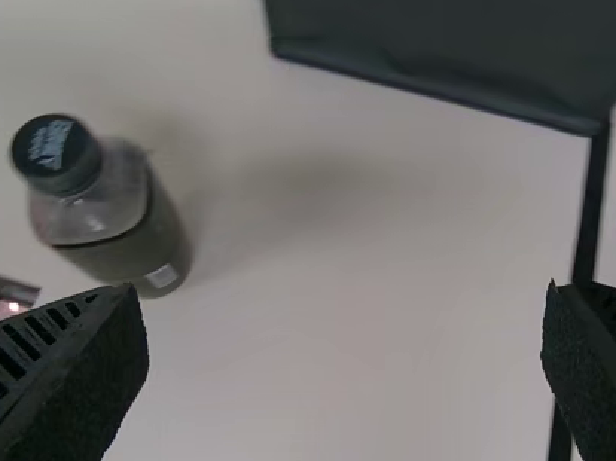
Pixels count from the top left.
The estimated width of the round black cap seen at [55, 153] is 3.6 cm.
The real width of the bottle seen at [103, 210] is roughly 6.9 cm.
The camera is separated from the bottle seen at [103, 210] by 30.8 cm.
